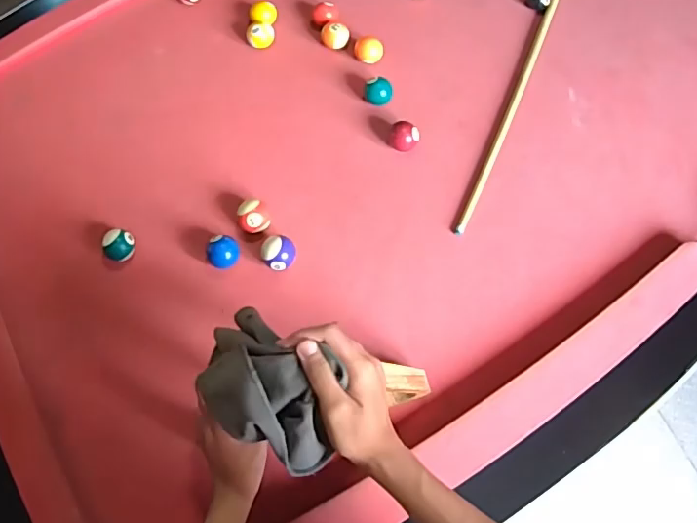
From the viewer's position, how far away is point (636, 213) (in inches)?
32.82

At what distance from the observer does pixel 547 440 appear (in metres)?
0.684

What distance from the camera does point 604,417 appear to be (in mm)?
692

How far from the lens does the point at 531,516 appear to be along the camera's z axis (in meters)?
1.349

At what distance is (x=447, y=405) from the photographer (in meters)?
0.710

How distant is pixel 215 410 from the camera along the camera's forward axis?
50.8 cm

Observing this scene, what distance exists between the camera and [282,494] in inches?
25.22

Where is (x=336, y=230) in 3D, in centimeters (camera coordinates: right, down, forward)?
(-1.7, -4.2, 81.6)

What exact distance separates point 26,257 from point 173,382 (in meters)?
0.319

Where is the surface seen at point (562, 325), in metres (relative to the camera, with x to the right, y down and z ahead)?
(0.290, 0.083, 0.769)

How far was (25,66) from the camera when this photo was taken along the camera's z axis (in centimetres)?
92.2

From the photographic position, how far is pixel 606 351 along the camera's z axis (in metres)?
0.722

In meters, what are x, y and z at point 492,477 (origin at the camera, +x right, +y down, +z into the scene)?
(0.177, 0.251, 0.666)

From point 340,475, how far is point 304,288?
0.828 ft

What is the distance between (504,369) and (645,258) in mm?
283

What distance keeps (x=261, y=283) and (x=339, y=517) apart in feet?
1.046
